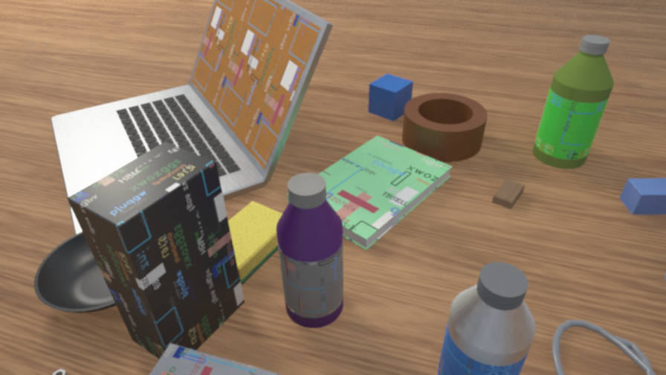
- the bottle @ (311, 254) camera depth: 376 mm.
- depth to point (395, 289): 468 mm.
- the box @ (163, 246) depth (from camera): 341 mm.
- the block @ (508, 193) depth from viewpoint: 568 mm.
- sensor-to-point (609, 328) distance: 428 mm.
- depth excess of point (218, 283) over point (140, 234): 93 mm.
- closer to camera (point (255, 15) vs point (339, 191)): Point (339, 191).
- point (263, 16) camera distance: 645 mm.
